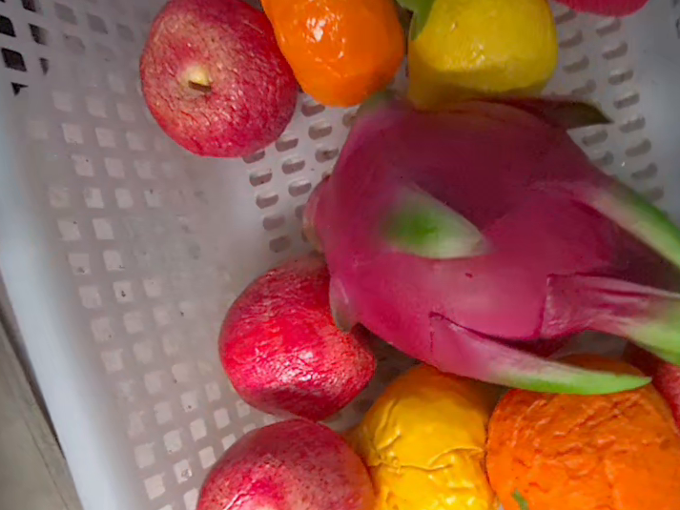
[request] For this image, determine the depth of point (320, 19). Measure in inches. Use a full sentence.
[reply] Point (320, 19) has a depth from the camera of 9 inches.
[request] Could you estimate how far point (385, 64) is from the camera, in inches? Use a full sentence.
[reply] The camera is separated from point (385, 64) by 10 inches.
[request] Estimate how far from the lens point (493, 348) is. Measure in inches. Use a full sentence.
[reply] Point (493, 348) appears at a camera distance of 7 inches.
